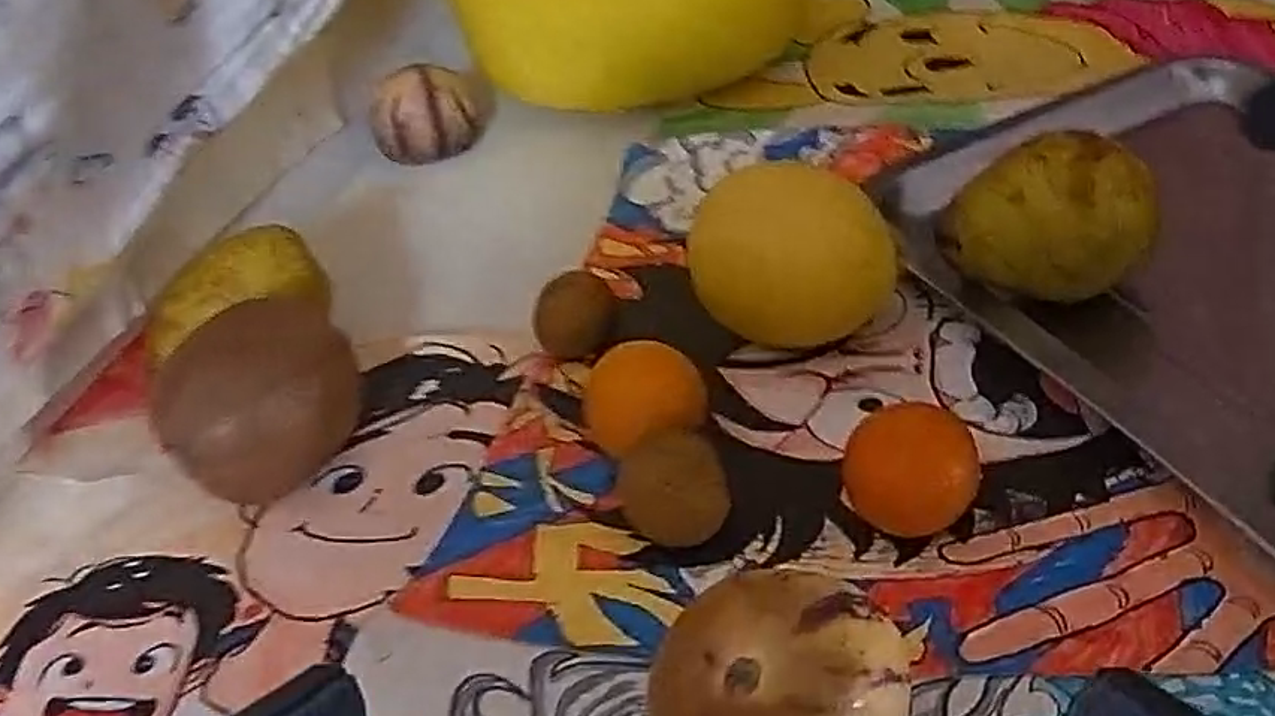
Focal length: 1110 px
Prompt: With y growing downward, would a filter keeping objects whose y is smaller than the y of the small orange fruit @ (914, 467) keep the yellow lemon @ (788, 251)?
Response: yes

Prompt: Picture this frame reflected across its horizontal center line. On which side of the small brown fruit @ (257, 399), left or right, does the small orange fruit @ (914, 467) land?
Response: right

Prompt: Pick the item nearer the photo's right edge: the small brown fruit @ (257, 399) or the small orange fruit @ (914, 467)?
Response: the small orange fruit

